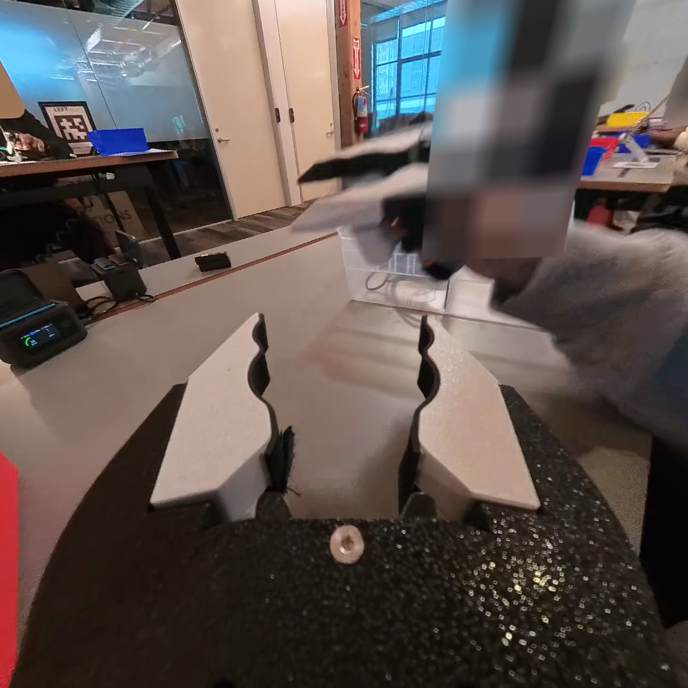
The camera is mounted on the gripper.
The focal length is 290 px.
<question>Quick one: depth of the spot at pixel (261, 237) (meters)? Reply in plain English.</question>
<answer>0.72 meters.</answer>
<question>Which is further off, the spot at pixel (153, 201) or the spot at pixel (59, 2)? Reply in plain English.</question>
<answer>The spot at pixel (59, 2) sits farther back.</answer>
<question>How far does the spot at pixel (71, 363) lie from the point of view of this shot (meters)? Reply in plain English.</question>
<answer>0.34 meters from the camera.</answer>
